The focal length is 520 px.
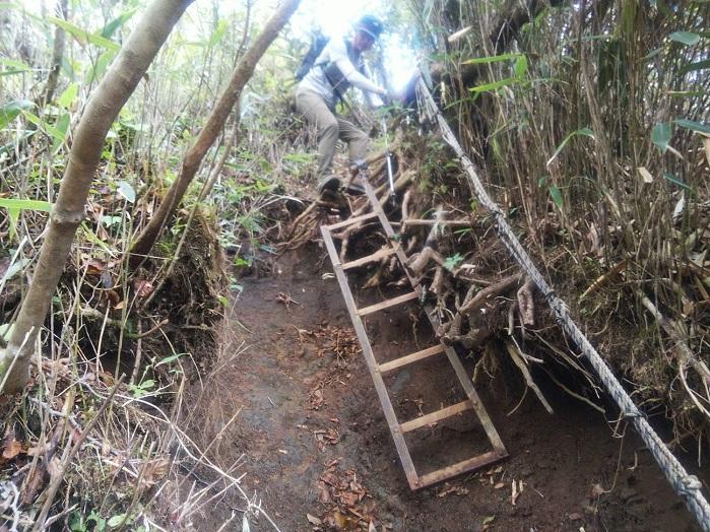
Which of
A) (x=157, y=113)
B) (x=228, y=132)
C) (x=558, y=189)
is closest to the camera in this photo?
(x=558, y=189)

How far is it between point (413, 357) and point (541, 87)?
5.63 feet

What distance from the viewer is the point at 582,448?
103 inches

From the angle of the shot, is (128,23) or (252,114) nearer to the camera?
(128,23)

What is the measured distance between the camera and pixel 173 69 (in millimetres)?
2556

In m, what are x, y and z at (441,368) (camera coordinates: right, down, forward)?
(0.57, 0.67, 3.43)

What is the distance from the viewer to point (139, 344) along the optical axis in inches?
79.9

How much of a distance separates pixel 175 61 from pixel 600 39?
1.89 meters

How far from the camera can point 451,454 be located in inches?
120

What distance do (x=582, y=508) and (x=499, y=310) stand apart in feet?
3.29

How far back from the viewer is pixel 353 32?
4398 millimetres

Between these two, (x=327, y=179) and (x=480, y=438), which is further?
(x=327, y=179)

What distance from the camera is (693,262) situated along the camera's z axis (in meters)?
1.76

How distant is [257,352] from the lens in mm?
3614

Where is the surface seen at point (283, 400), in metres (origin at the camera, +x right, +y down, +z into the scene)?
(-0.45, 0.86, 3.33)

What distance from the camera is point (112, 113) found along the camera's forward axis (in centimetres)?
105

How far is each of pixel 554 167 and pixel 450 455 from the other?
1.81 metres

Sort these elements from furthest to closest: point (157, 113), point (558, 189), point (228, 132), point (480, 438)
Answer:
point (228, 132) > point (480, 438) > point (157, 113) > point (558, 189)

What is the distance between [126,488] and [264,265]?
2.80m

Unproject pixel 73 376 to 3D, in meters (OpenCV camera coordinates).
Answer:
(-0.88, 0.34, 1.63)

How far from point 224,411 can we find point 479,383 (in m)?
1.51

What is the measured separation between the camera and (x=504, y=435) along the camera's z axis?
9.65ft
